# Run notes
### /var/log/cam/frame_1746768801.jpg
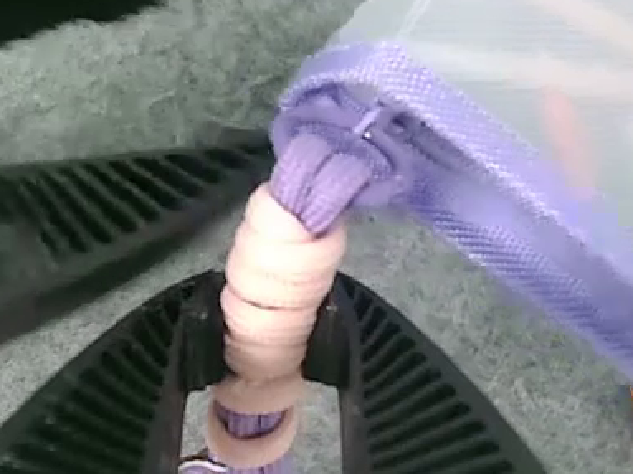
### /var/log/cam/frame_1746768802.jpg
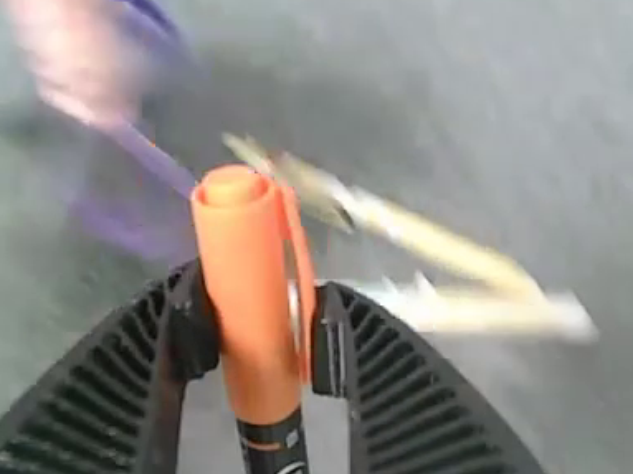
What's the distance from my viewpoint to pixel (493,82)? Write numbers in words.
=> thirty-four centimetres
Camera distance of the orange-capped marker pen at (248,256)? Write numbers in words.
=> twelve centimetres
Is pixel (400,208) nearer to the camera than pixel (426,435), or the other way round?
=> pixel (426,435)
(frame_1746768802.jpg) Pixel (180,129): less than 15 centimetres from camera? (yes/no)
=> no
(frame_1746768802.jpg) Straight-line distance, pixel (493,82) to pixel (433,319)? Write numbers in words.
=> eleven centimetres
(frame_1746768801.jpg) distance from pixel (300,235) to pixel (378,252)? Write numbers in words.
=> eighteen centimetres
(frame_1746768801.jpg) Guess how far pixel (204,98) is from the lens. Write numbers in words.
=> twenty-eight centimetres
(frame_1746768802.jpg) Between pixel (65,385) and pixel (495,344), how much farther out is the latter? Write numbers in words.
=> twenty-one centimetres
